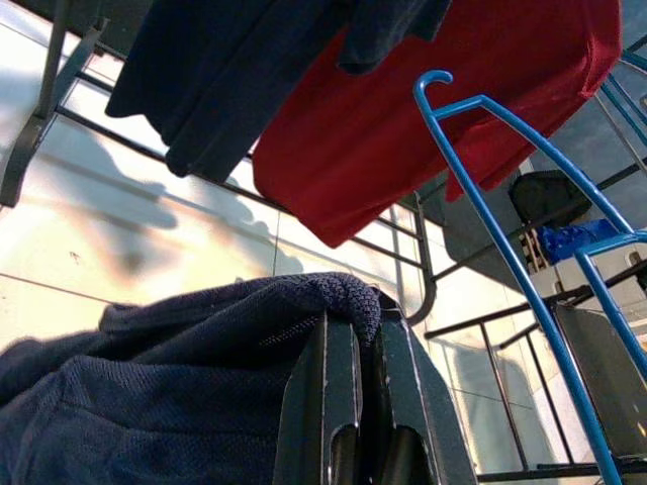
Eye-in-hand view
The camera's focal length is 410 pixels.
[request] I want to know how far point x=357, y=315 is from the camera. Use a full sentence.
[reply] The camera depth at point x=357, y=315 is 88 mm.
[request] I want to know how far point x=39, y=407 is from the camera. Use a full sentence.
[reply] The camera depth at point x=39, y=407 is 161 mm.
[request] I want to know how far point x=148, y=328 is from the camera. Use a full sentence.
[reply] The camera depth at point x=148, y=328 is 162 mm.
[request] I want to know how far point x=211, y=310 is from the camera. Use a full sentence.
[reply] The camera depth at point x=211, y=310 is 145 mm.
[request] I want to know how far point x=242, y=462 is from the camera. Use a full sentence.
[reply] The camera depth at point x=242, y=462 is 99 mm.
